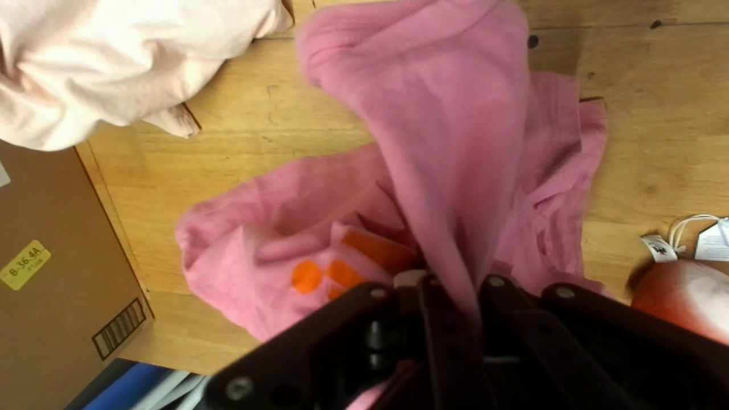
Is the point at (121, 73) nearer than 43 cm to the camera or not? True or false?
true
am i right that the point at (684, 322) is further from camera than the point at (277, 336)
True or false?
true
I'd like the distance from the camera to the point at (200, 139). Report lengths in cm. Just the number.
42.5
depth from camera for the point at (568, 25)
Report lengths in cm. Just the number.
29.4
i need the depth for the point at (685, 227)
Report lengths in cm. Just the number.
33.7
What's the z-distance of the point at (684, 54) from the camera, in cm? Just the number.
28.4
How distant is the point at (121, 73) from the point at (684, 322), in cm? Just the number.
46.4
